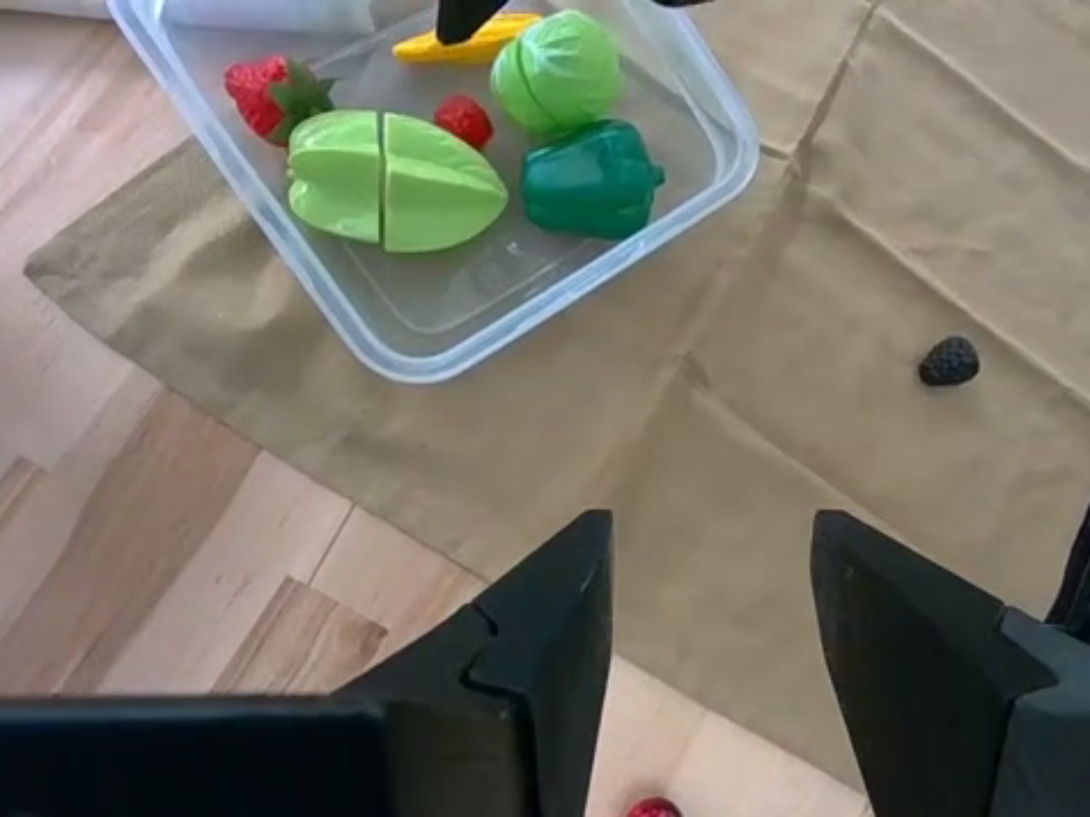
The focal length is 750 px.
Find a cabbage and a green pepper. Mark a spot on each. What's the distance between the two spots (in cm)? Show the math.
Cabbage: pixel (556, 67), depth: about 28.7 cm
Green pepper: pixel (588, 177), depth: about 29.3 cm
Gap in the image plane: about 4.3 cm
Depth gap = 29.3 - 28.7 = 0.6 cm
Total distance = sqrt(gap in the image plane^2 + depth gap^2) = sqrt(4.3^2 + 0.6^2) = 4.3 cm
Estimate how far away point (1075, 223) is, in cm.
40.5
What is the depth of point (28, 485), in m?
0.260
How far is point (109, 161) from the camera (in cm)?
27.8
